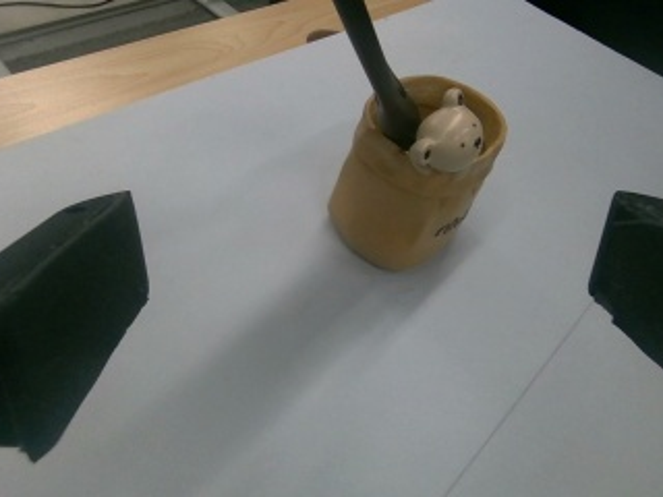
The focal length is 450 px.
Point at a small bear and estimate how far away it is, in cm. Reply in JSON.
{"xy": [448, 148], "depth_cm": 18.1}
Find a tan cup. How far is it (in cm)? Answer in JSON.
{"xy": [398, 208], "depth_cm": 22.0}
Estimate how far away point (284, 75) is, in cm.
35.6
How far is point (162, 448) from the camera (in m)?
0.184
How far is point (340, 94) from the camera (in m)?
0.353
